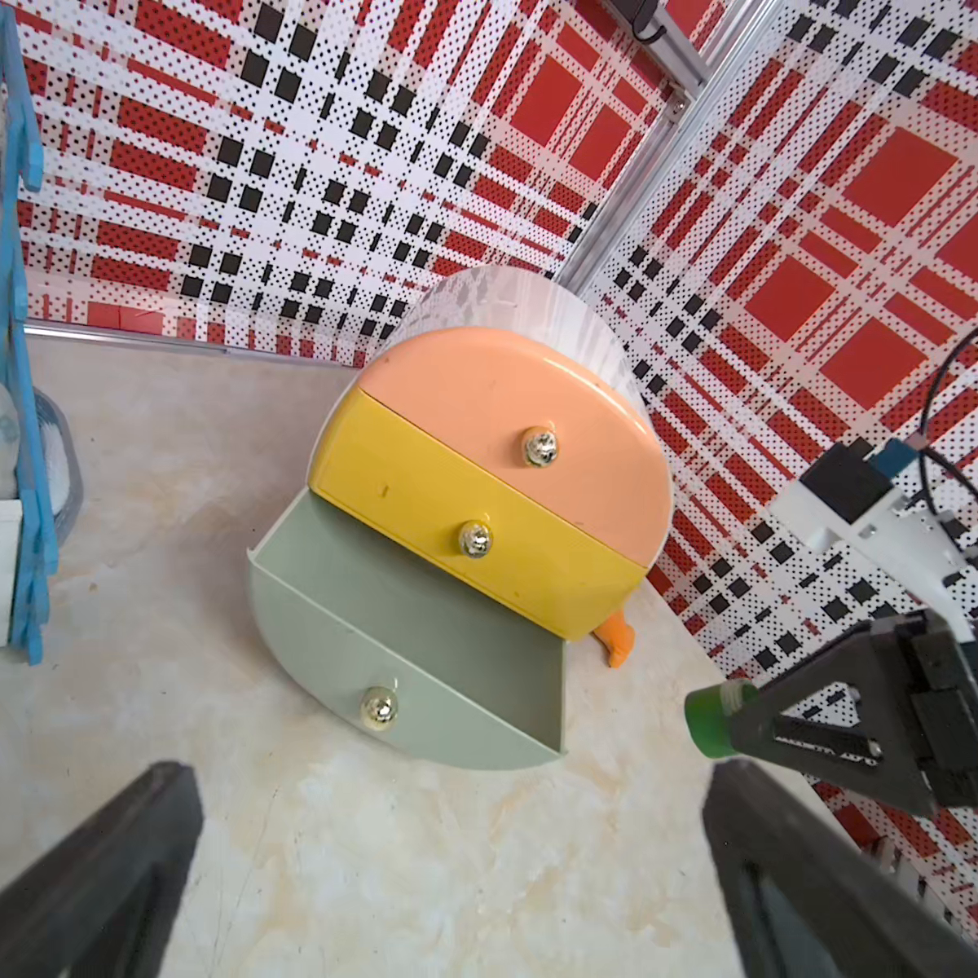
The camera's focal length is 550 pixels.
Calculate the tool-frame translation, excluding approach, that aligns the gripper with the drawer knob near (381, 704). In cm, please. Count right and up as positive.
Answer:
(-3.8, -16.6)
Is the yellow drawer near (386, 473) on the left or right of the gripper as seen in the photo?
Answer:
left
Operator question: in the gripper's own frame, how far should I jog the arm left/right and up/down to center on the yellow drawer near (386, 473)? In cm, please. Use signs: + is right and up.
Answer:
(-3.8, -6.5)
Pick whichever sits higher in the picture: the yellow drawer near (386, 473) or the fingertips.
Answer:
the yellow drawer near (386, 473)
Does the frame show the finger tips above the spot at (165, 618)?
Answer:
no
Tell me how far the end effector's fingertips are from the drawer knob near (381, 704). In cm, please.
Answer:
24.1
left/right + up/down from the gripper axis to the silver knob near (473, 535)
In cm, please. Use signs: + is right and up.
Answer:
(1.7, -9.7)
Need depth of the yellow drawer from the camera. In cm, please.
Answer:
34.9
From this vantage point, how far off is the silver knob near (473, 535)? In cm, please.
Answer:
34.8
